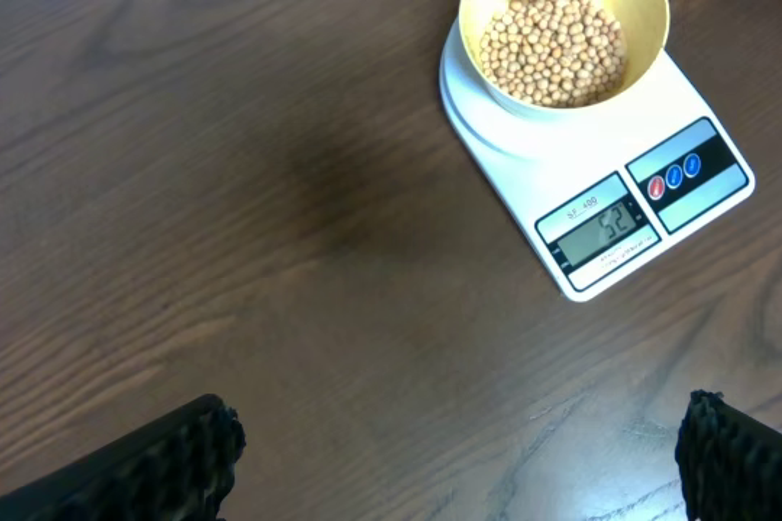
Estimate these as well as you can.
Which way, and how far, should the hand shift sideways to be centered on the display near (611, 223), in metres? right by 0.099 metres
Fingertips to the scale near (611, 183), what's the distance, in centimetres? ~25.3 centimetres
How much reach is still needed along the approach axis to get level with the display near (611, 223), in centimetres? ~22.0 centimetres
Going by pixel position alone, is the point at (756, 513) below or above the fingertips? below
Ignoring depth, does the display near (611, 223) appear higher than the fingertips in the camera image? yes
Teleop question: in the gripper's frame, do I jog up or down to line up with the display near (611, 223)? down
